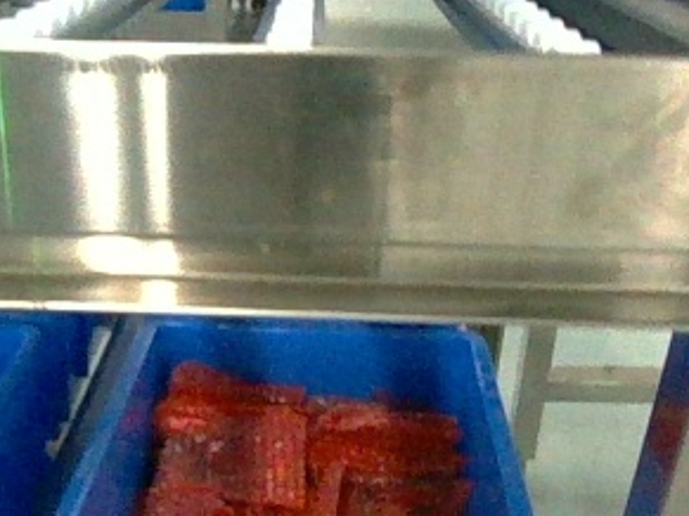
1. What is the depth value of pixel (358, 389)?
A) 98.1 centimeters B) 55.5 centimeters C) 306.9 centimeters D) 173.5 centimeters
A)
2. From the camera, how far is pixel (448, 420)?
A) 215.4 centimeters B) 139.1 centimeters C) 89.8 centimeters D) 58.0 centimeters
C)
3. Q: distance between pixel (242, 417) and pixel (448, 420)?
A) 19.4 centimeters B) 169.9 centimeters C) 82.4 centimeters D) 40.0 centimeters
A)
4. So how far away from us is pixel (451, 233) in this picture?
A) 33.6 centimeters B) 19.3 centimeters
A)
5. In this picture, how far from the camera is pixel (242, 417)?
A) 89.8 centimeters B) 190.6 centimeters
A)
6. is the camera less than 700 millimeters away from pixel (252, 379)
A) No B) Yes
A)
